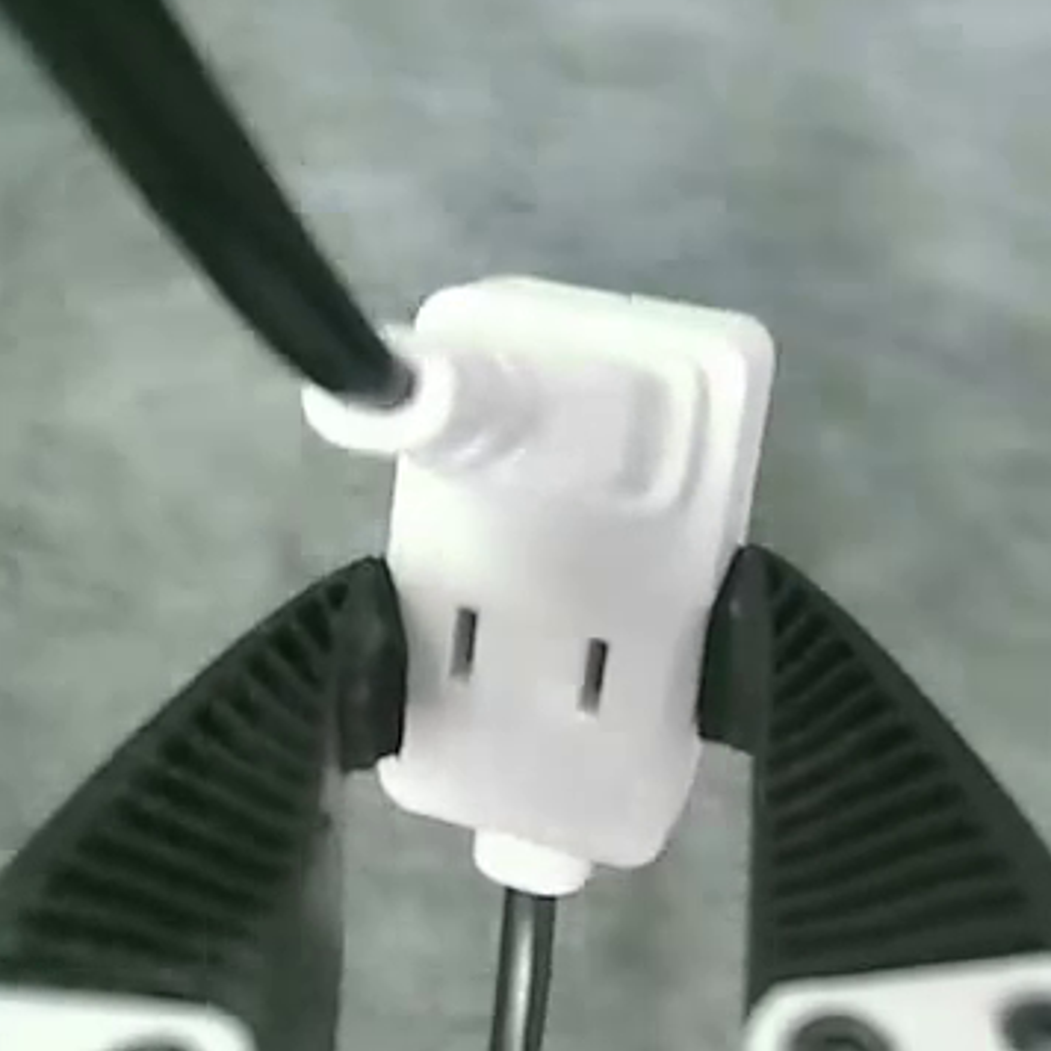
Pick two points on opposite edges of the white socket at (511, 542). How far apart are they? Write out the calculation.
Physical span ≈ 5.2 cm
Endpoints: (463, 826), (555, 285)
Apparent span = √((555 - 463)² + (826 - 285)²) = 549 px
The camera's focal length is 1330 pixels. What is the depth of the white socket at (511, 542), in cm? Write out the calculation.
Distance = focal length × physical span / apparent span = 1330 × 5.2 / 549 = 12.6 cm
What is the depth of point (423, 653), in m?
0.125
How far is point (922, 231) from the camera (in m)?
0.141
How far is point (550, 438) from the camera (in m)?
0.120
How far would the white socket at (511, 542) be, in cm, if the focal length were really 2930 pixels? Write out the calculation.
Distance = focal length × physical span / apparent span = 2930 × 5.2 / 549 = 27.8 cm
